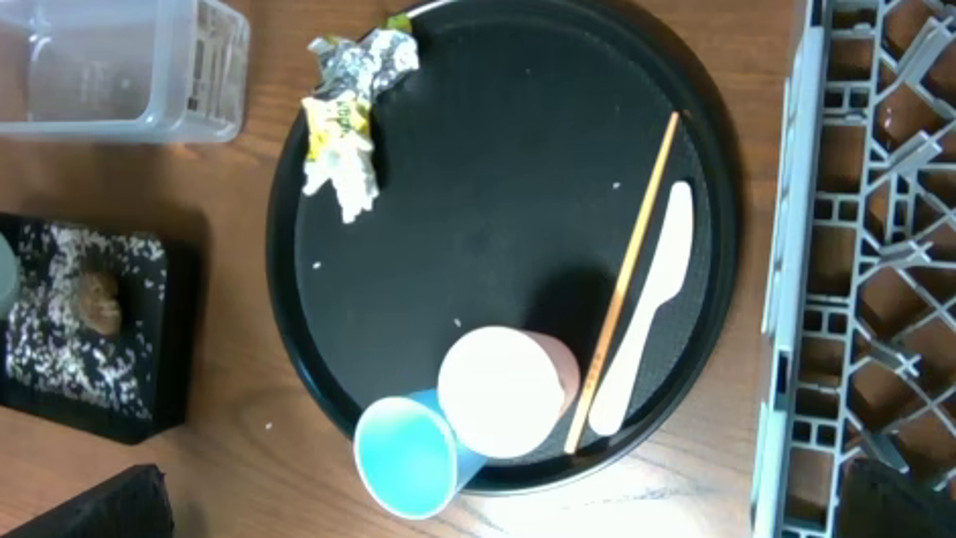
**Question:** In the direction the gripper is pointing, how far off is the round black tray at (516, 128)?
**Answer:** 40.7 cm

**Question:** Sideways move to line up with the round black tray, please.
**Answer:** 0.7 cm right

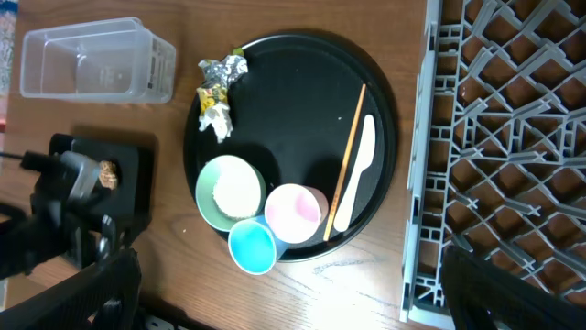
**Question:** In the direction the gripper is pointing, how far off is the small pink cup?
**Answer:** 25.7 cm

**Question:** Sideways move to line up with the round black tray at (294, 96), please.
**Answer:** 0.4 cm right

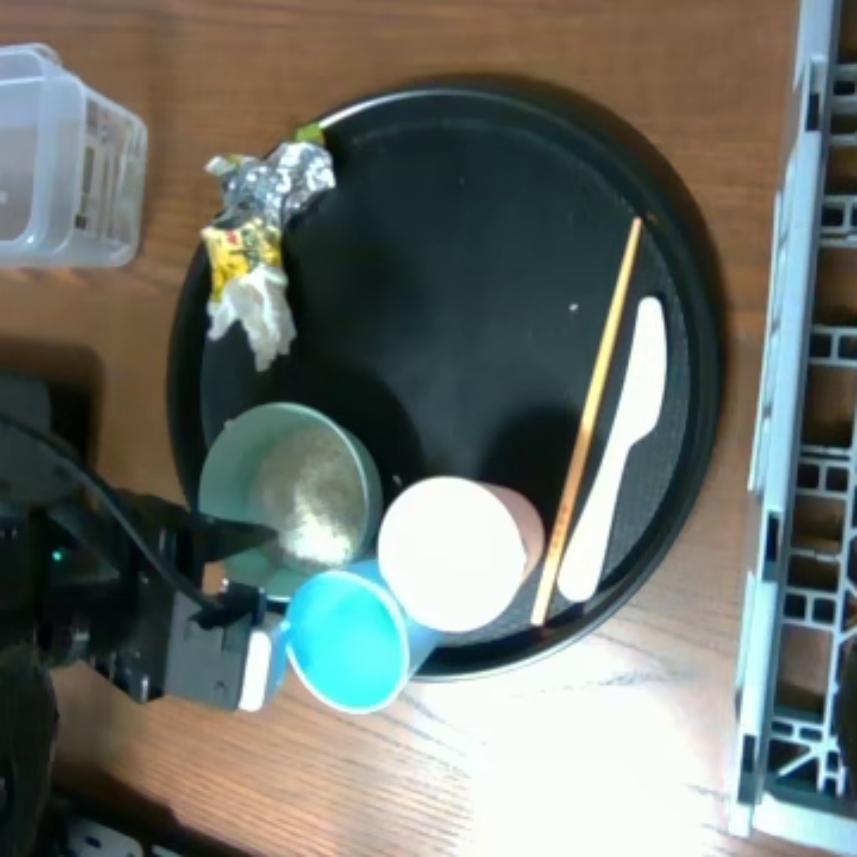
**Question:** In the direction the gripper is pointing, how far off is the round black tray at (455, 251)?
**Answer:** 40.8 cm

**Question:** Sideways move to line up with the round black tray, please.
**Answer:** 0.4 cm right

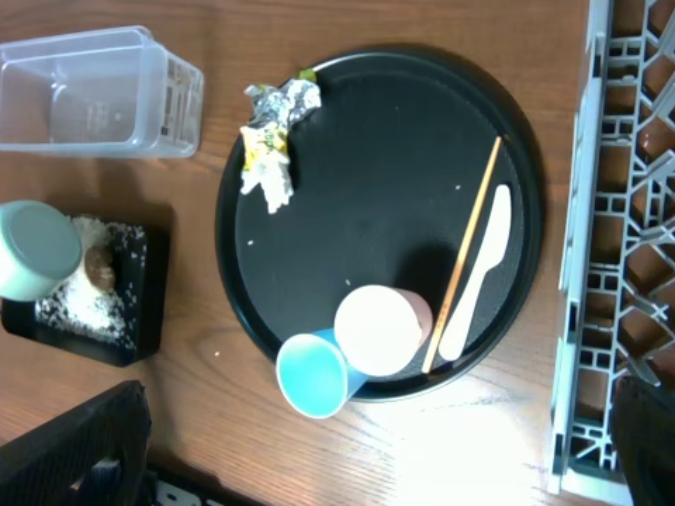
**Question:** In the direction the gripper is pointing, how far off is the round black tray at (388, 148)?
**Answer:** 40.7 cm

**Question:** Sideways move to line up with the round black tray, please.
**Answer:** 0.7 cm right

